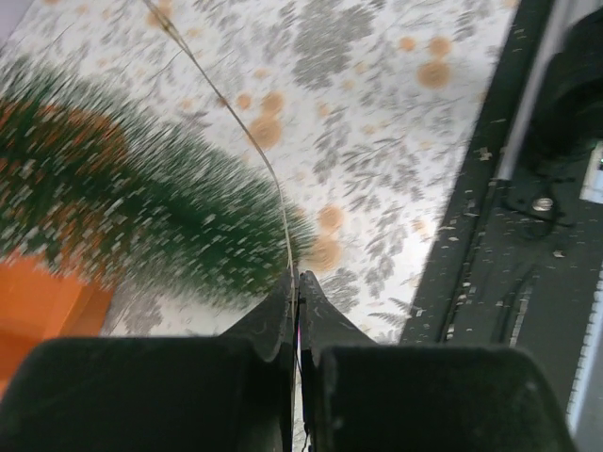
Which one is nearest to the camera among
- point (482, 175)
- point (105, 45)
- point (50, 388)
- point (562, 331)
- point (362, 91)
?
point (50, 388)

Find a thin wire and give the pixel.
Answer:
(252, 140)

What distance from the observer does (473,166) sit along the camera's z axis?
16.74 inches

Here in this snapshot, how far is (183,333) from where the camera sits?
41.4 cm

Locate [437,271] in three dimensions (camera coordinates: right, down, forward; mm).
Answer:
(144, 45, 392)

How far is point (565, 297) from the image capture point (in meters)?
0.361

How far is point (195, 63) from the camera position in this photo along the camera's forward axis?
0.507 metres

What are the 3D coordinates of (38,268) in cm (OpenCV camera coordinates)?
(-33.1, 4.9, 45.4)

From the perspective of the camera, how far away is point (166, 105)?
0.496 metres

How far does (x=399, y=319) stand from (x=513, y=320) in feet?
0.369

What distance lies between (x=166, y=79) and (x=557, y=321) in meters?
0.553

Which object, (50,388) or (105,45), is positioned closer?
(50,388)

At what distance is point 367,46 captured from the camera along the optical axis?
0.471 meters

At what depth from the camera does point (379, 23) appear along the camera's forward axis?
478mm

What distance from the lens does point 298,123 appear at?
458 mm

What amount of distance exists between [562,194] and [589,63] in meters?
0.142

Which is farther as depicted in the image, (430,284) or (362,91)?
(362,91)

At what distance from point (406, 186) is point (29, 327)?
477mm
